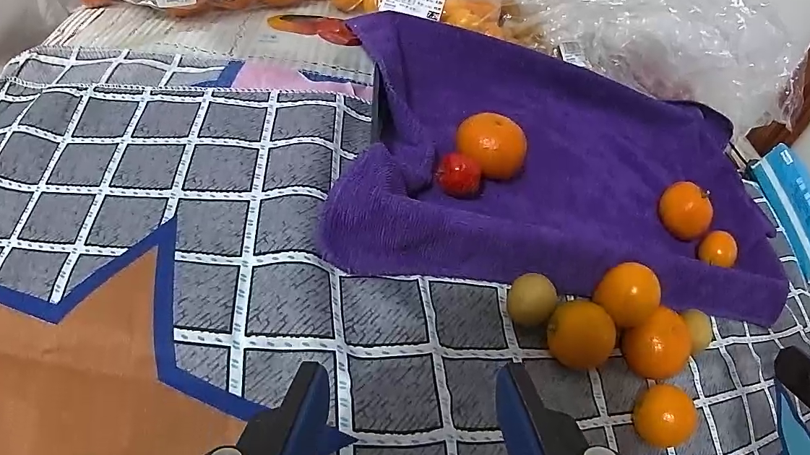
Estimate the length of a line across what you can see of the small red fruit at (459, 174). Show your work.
Physical span ≈ 2.4 cm
Endpoints: (435, 170), (481, 179)
Apparent span = sqrt((481 - 435)^2 + (179 - 170)^2) = 47 px
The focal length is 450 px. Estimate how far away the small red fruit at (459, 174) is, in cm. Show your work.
Depth = focal length * physical span / apparent span = 450 * 2.4 / 47 = 23.0 cm
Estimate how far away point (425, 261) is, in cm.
20.0
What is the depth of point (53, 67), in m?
0.213
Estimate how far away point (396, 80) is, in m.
0.252
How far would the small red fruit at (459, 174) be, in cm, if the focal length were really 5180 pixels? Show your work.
Depth = focal length * physical span / apparent span = 5180 * 2.4 / 47 = 264.5 cm
